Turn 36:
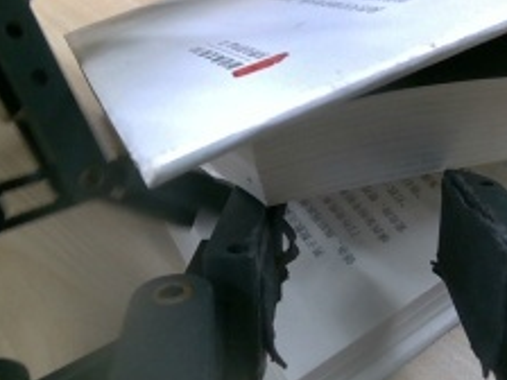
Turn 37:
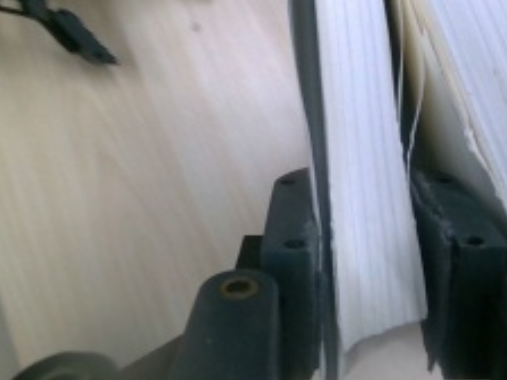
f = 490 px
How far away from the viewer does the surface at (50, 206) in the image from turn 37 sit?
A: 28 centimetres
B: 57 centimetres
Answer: A
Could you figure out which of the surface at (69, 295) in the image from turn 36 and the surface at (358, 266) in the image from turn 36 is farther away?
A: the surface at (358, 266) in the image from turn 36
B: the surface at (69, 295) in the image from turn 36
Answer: B
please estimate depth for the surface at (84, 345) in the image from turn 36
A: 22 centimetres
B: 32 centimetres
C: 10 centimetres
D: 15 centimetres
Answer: D
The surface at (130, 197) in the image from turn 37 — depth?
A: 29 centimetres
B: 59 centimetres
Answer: A
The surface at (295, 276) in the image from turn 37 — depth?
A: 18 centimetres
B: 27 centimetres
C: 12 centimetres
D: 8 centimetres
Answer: D
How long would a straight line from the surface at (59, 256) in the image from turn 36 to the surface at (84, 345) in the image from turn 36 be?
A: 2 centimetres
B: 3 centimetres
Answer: B
